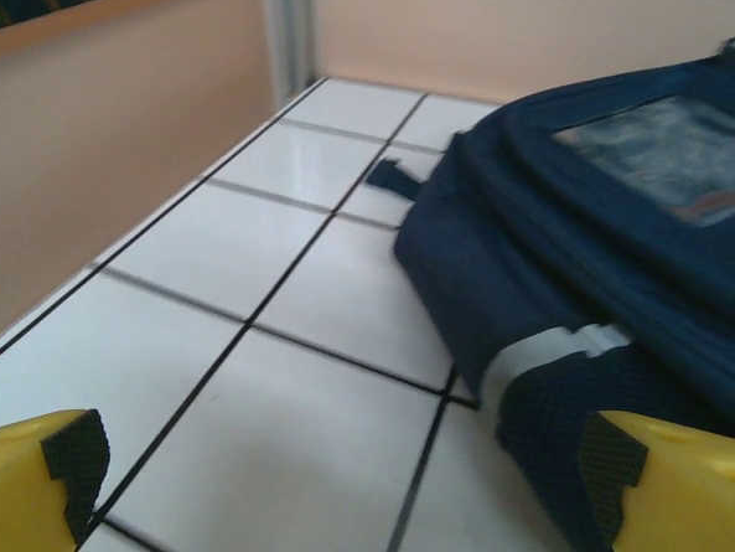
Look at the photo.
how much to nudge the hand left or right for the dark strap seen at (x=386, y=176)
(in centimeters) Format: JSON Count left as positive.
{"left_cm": -3.2}
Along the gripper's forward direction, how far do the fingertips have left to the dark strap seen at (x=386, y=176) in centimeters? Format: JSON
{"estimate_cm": 26.0}
